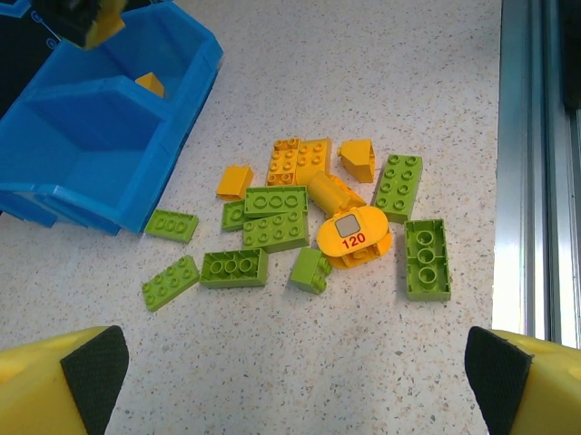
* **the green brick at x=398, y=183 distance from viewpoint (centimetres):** 32.5
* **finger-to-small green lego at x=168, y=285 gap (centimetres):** 31.1
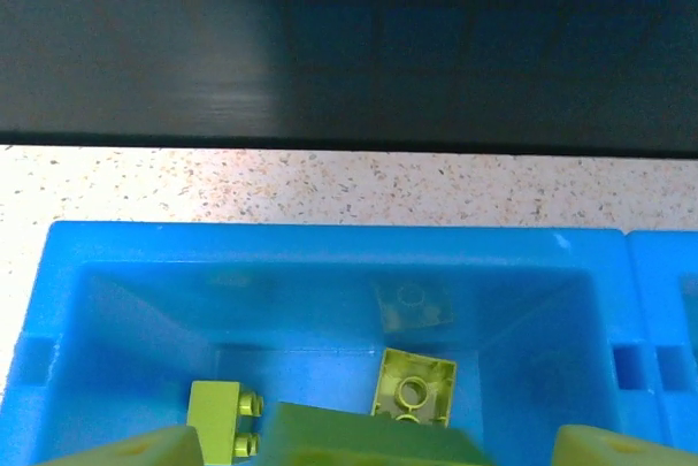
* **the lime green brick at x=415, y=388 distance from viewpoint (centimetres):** 19.6
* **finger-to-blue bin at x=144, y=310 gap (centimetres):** 9.1
